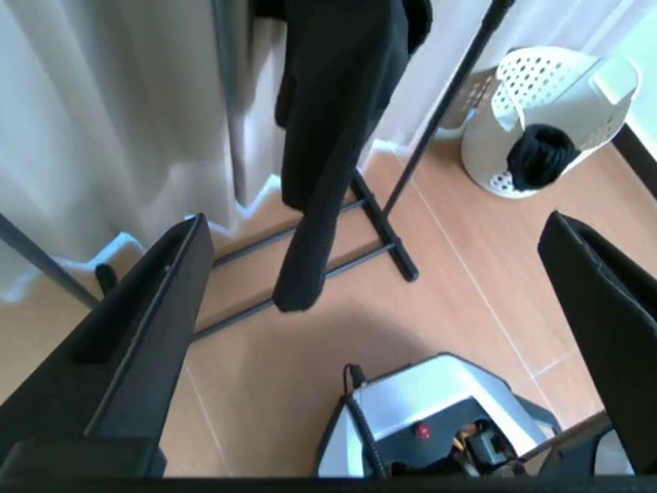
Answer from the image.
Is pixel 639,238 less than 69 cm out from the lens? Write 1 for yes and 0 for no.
0
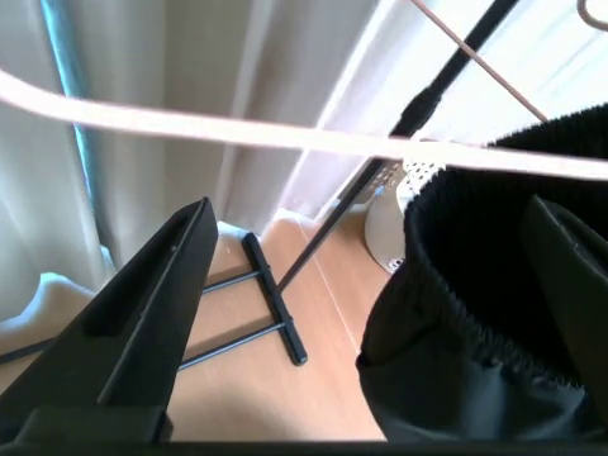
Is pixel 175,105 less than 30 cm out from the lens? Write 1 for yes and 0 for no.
0
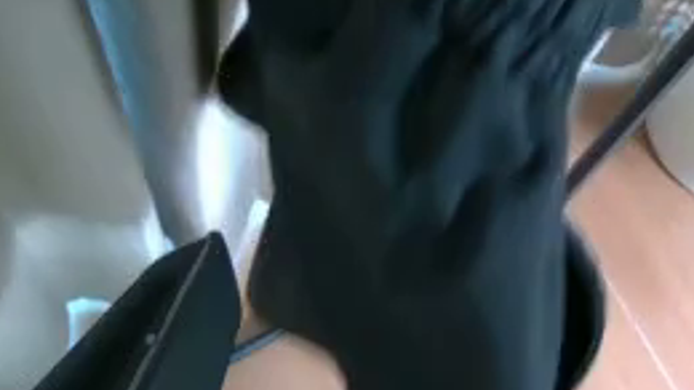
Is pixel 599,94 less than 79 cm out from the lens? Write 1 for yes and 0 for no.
0
